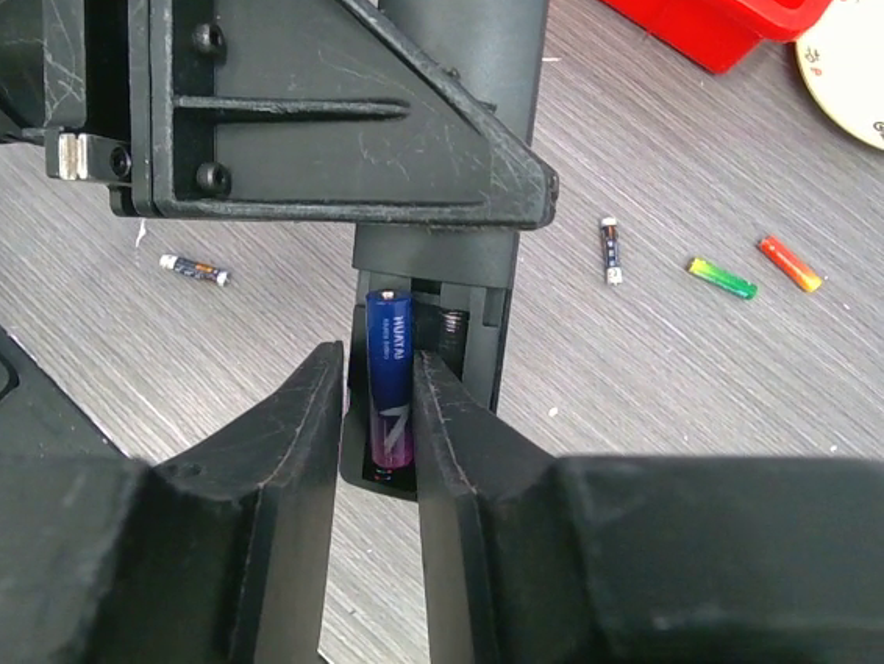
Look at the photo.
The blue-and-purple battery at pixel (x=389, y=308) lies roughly 0.020 m from the fingertips.
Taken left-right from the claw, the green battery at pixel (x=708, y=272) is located 0.203 m to the right.
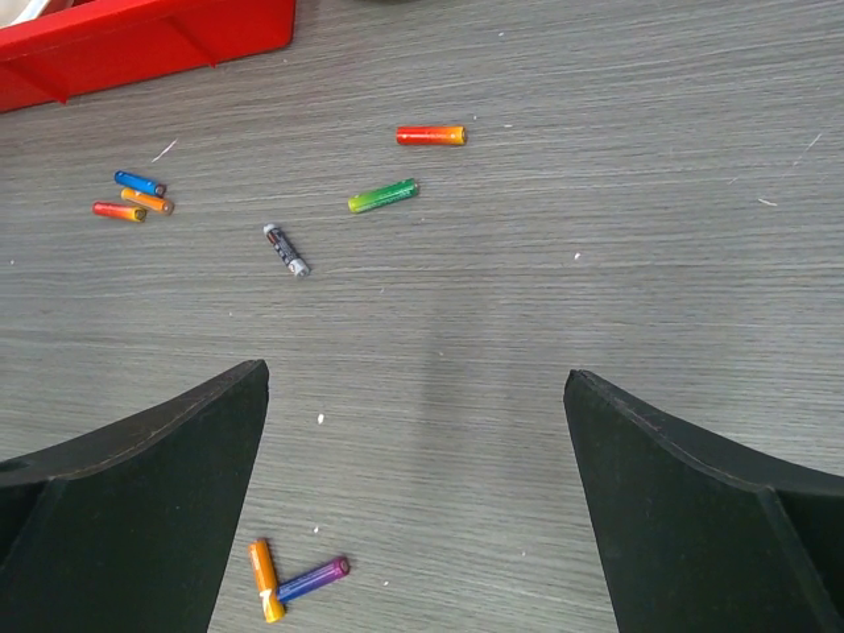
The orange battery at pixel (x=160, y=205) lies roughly 0.296 m from the fingertips.
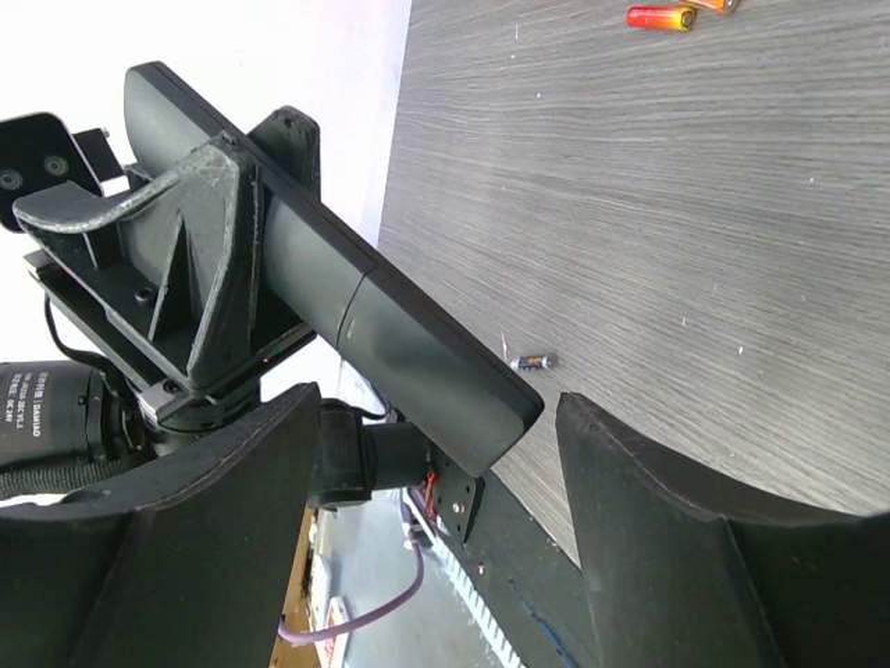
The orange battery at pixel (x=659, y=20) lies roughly 0.255 m from the fingertips.
